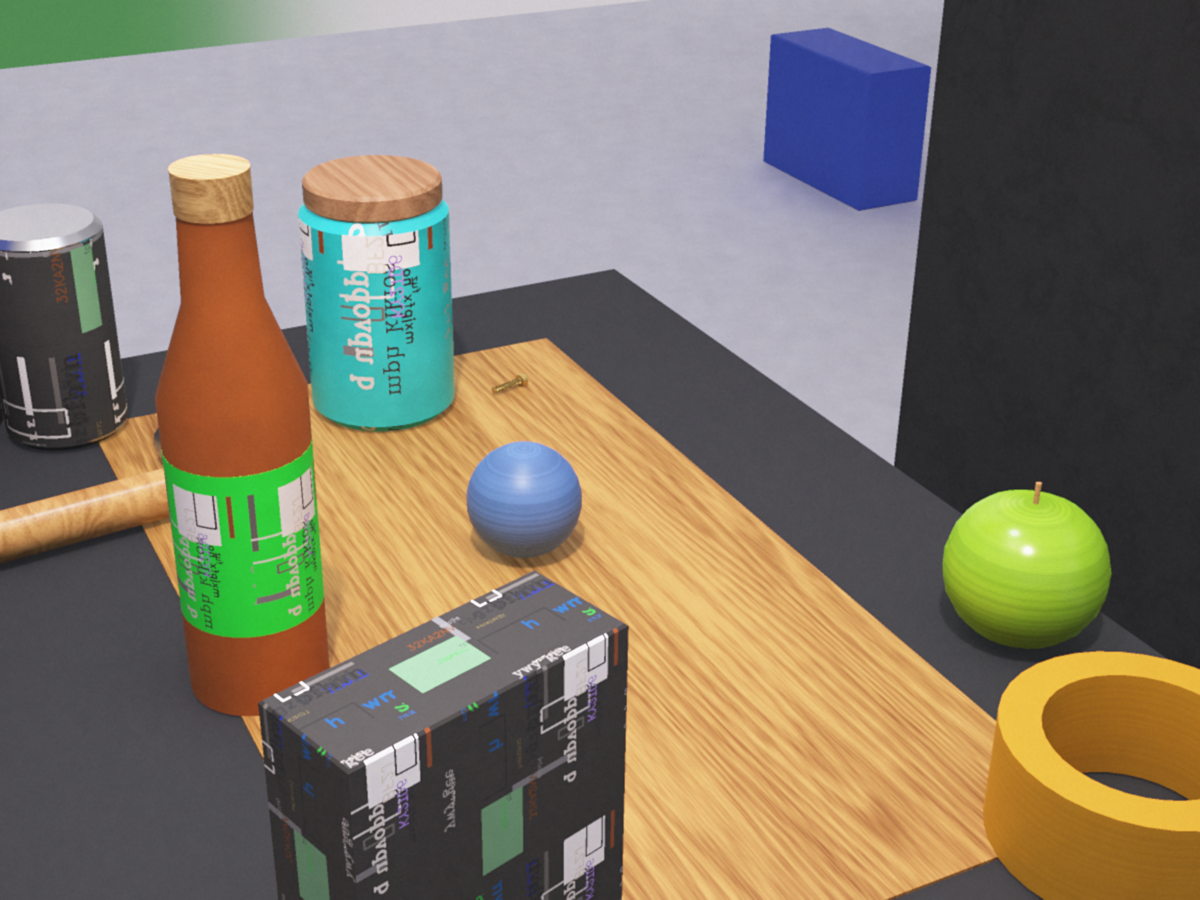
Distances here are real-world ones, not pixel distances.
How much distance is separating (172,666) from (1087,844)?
0.393 meters

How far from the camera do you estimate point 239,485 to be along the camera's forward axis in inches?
25.45

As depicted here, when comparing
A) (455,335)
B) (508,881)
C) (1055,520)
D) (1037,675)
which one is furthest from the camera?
(455,335)

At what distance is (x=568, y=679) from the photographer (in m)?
0.443

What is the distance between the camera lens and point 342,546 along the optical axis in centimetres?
82.1

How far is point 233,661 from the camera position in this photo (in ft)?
2.247

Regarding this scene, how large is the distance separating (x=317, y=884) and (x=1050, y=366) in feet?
2.880

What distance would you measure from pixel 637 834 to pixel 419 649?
0.225m

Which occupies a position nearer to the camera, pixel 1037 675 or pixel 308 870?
pixel 308 870

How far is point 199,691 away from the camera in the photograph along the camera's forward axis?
0.704 m

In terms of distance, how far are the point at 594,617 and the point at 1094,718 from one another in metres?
0.291

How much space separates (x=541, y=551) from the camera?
2.613 ft

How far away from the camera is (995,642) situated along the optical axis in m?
0.756

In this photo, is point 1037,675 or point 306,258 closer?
point 1037,675

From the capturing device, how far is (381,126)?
14.674 feet

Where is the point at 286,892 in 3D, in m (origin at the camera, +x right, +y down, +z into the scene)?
(-0.085, 0.119, 0.445)

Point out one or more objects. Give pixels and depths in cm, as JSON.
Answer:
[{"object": "can", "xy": [58, 329], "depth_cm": 87.2}, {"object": "bolt", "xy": [518, 381], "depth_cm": 98.2}]

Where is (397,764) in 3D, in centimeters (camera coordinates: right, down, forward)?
(-5.0, 7.7, 40.6)
